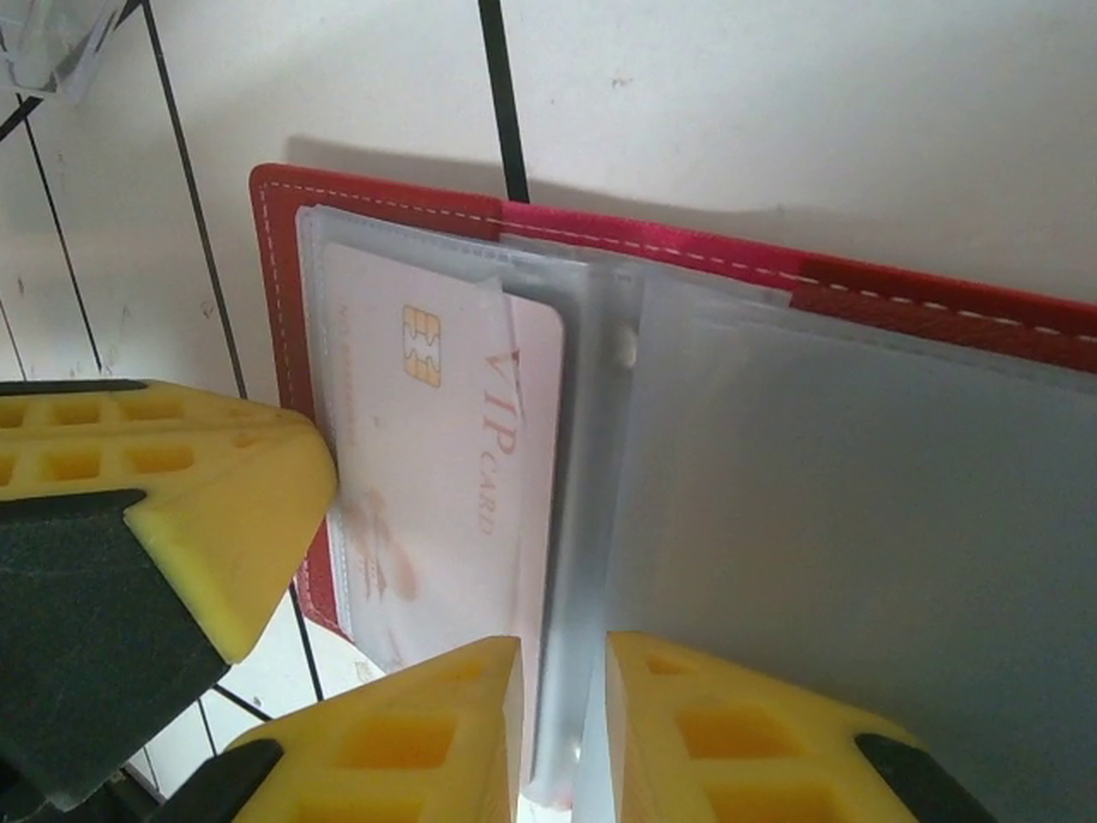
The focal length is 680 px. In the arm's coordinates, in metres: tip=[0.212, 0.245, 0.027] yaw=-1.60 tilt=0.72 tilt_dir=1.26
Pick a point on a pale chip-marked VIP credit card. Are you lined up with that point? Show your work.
Pale chip-marked VIP credit card: pixel (449, 463)
Going straight down, the gripper lands at: (599, 640)
Offset right in the picture ≈ -0.026 m
Offset up in the picture ≈ 0.023 m
Picture right, in the arm's axes = (cos(yaw), sin(yaw)) = (cos(-1.60), sin(-1.60)) = (-0.029, -1.000)
Picture up, in the arm's axes = (-sin(yaw), cos(yaw)) = (1.000, -0.029)
Move = offset right × picture right + offset up × picture up = -0.026 × (-0.029, -1.000) + 0.023 × (1.000, -0.029) = (0.024, 0.025) m
New position = tip + move = (0.212, 0.245) + (0.024, 0.025) = (0.236, 0.270) m
Length of the move = √(0.024² + 0.025²) = 0.035 m
Lined up (within 0.02 m)? 0.035 ≥ 0.02, so no
